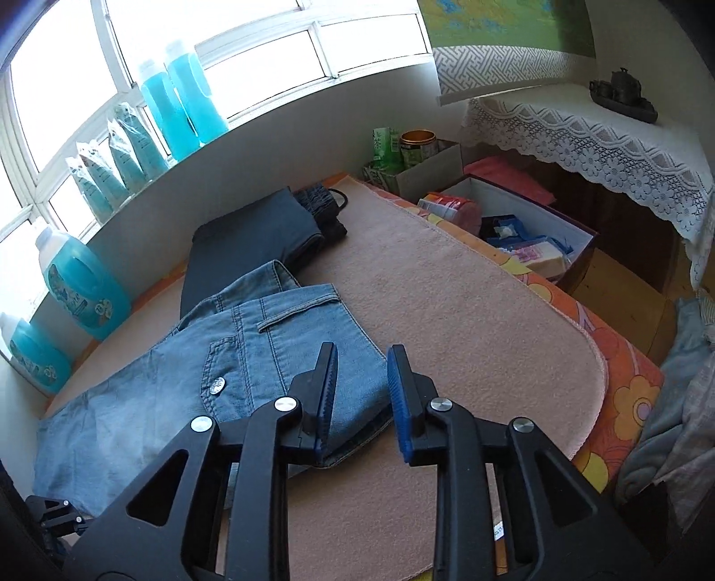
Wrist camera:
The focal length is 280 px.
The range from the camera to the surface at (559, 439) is 5.2in.
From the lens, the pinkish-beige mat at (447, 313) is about 9.6in away.
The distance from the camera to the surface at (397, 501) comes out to 5.6in.
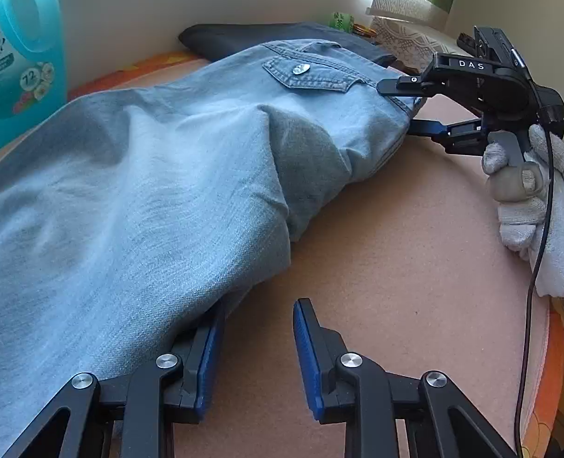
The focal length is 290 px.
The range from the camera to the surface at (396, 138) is 8.7in.
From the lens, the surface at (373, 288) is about 6.6in away.
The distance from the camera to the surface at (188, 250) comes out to 4.4in.
